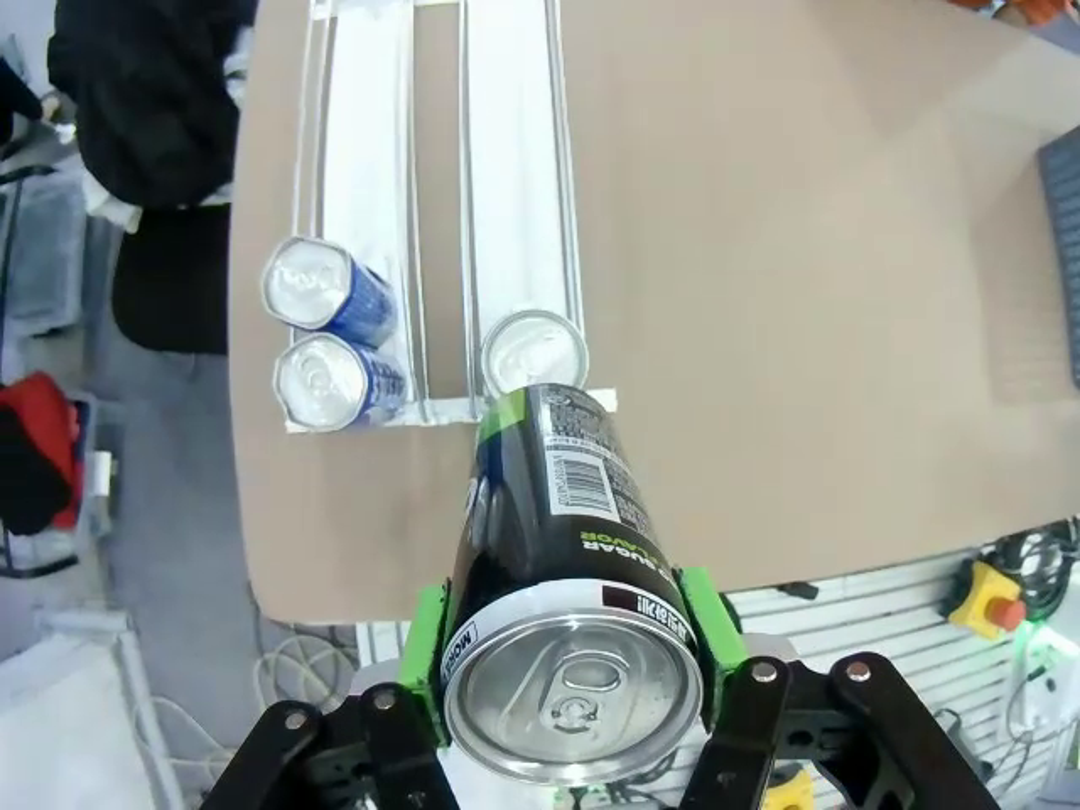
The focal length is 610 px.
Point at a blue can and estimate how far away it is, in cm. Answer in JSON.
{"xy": [334, 383], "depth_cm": 30.4}
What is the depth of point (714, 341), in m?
0.46
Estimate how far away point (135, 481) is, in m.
1.30
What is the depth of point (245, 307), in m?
0.43
